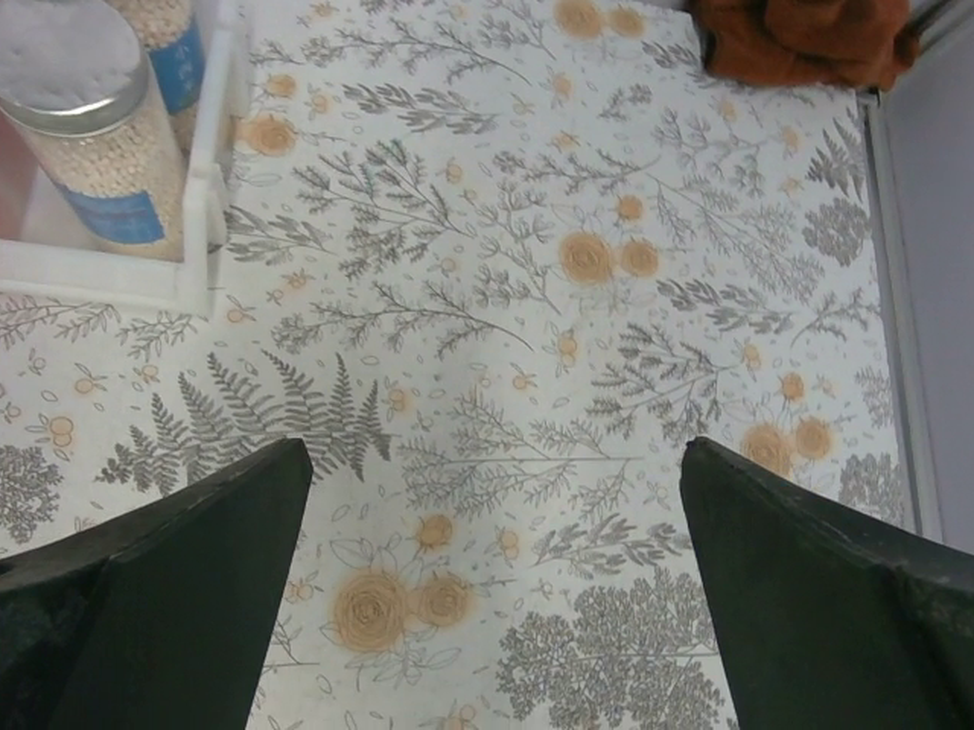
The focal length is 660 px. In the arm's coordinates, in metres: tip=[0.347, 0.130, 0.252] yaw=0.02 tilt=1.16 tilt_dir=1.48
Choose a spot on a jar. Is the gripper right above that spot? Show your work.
Jar: at (64, 69)
Where the gripper would land: (399, 517)
Gap right in the image: about -0.144 m
Gap up in the image: about 0.154 m
Image right, in the arm's axes = (cos(yaw), sin(yaw)) = (cos(0.02), sin(0.02)) = (1.000, 0.020)
Image up, in the arm's axes = (-sin(yaw), cos(yaw)) = (-0.020, 1.000)
Move = gap right * image right + gap up * image up = -0.144 * (1.000, 0.020) + 0.154 * (-0.020, 1.000) = (-0.147, 0.151) m
Goal = tip + move = (0.347, 0.130) + (-0.147, 0.151) = (0.200, 0.281) m
Distance to move = sqrt((-0.147)^2 + 0.151^2) = 0.211 m
Lined up (within 0.02 m)? 0.211 >= 0.02, so no
